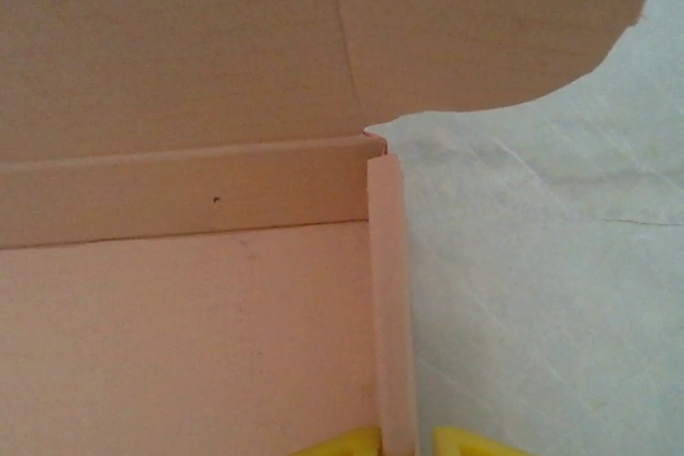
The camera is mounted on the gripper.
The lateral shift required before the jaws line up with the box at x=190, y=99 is 3.5 cm left.
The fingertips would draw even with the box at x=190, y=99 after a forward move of 1.5 cm.
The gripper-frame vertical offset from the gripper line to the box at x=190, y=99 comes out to 6.1 cm up.
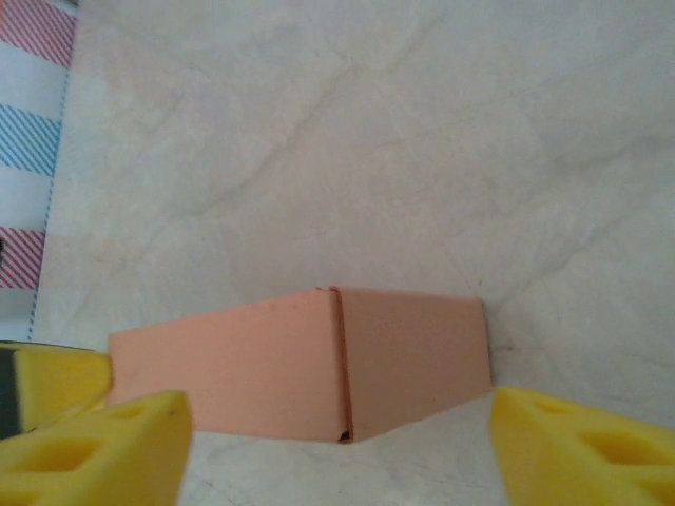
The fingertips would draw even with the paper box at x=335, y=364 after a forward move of 1.6 cm.
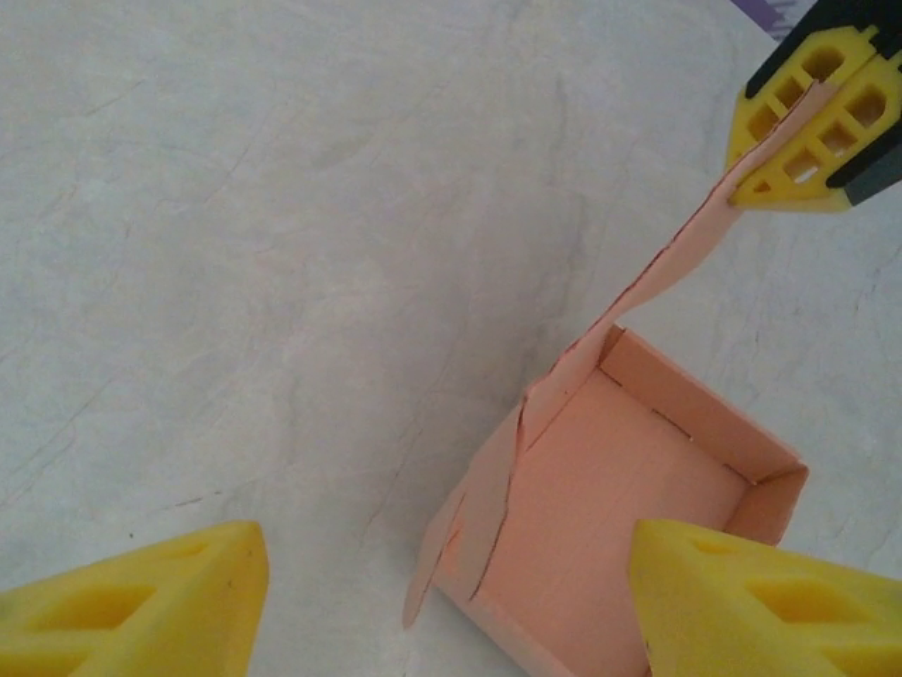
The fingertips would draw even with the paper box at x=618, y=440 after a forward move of 17.1 cm.
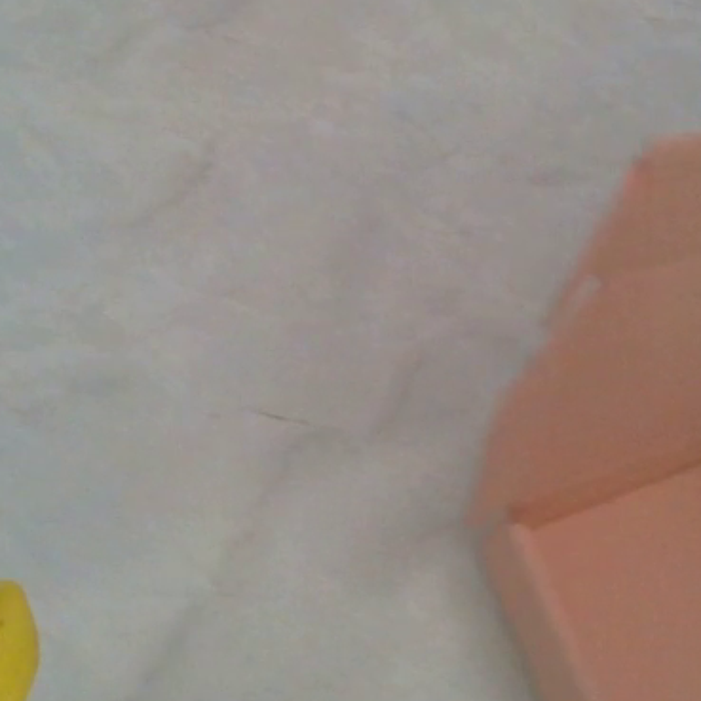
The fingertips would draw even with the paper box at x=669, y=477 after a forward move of 19.1 cm.
